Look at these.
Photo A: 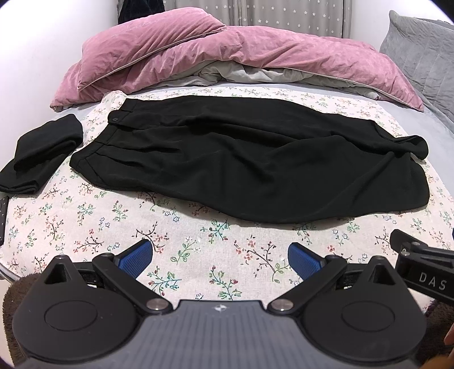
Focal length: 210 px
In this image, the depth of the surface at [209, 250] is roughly 269 mm.
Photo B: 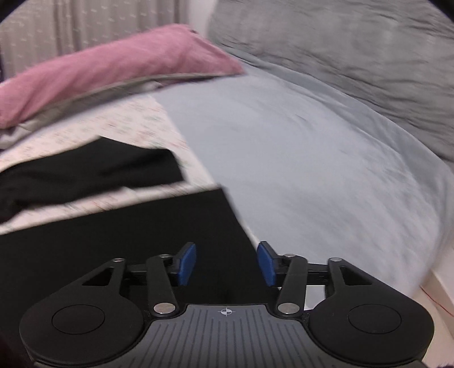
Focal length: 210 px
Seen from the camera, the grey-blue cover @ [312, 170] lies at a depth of 357 mm.
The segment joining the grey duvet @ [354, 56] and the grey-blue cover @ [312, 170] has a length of 473 mm.
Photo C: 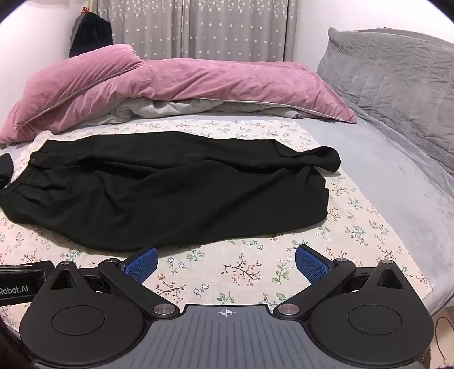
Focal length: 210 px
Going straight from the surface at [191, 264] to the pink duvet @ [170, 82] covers 740 mm.
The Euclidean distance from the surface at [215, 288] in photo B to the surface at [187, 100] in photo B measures 515 mm.
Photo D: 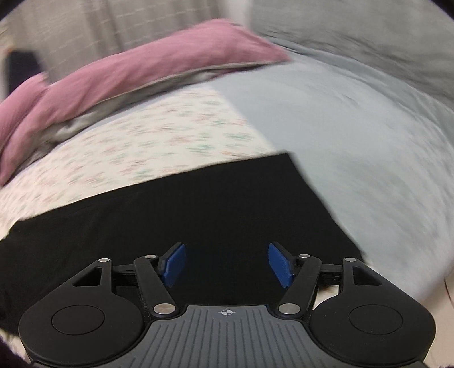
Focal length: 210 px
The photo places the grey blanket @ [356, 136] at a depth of 358 mm.
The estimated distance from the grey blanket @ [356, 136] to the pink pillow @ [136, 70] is 723 mm.
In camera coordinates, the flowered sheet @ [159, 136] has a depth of 474 mm.
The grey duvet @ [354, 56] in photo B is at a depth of 463 mm.
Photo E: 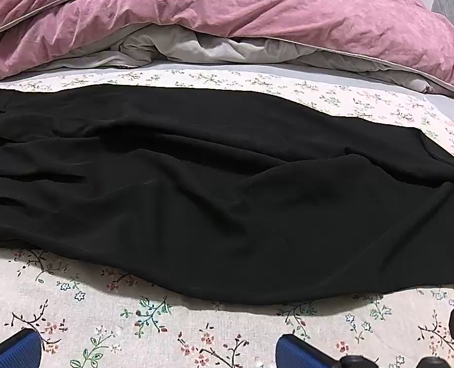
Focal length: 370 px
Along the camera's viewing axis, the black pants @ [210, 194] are 342 mm out.
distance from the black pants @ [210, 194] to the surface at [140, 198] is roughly 65 mm
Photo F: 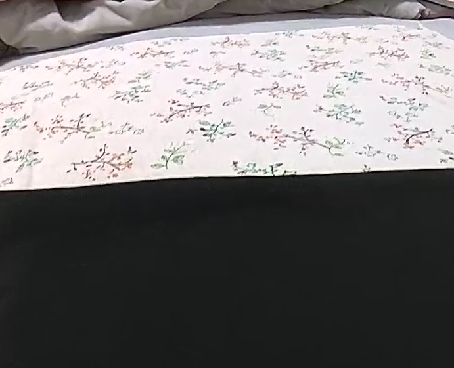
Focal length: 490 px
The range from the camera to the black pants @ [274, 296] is 237 mm.
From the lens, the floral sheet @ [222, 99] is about 471 mm away.
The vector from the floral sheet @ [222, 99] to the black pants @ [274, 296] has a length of 273 mm.
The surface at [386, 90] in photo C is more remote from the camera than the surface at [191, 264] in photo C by 509 mm.
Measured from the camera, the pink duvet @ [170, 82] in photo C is 735 mm away.
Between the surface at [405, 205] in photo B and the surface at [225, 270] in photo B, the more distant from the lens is the surface at [405, 205] in photo B.
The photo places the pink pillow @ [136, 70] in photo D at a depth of 645 mm.
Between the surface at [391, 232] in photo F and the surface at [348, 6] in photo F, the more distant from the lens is the surface at [348, 6] in photo F.
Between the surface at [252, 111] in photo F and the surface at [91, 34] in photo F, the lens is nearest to the surface at [252, 111] in photo F.
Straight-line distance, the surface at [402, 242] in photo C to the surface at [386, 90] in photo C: 949 mm.
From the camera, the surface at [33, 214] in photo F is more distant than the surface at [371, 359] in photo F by 89 mm.
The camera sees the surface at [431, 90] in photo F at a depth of 500 mm.
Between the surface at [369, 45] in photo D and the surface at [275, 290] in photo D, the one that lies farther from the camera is the surface at [369, 45] in photo D.
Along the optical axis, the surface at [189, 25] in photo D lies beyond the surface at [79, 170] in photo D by 1418 mm.
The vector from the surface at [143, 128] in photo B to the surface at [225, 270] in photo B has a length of 370 mm.
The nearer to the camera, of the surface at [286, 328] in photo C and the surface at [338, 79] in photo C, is the surface at [286, 328] in photo C.
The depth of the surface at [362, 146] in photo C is 671 mm.
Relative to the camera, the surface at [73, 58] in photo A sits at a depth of 923 mm.
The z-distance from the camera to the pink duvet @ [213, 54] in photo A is 655 mm.
